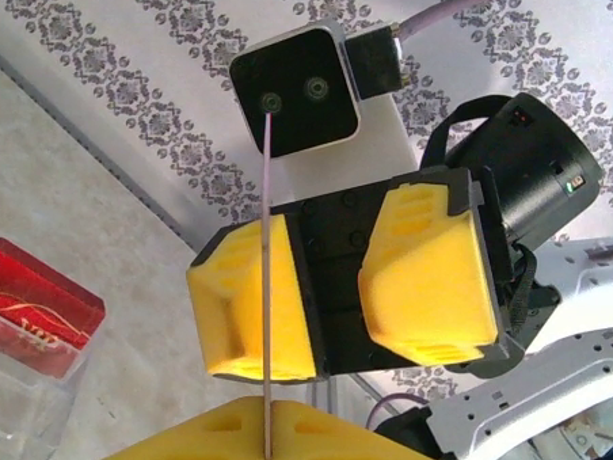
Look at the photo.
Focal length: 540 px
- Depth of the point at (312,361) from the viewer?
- 18.5 cm
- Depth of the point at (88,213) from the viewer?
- 57.5 cm
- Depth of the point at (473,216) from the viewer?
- 13.8 cm
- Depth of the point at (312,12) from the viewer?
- 67.2 cm
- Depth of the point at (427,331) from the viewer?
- 12.6 cm
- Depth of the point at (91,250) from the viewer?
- 53.5 cm
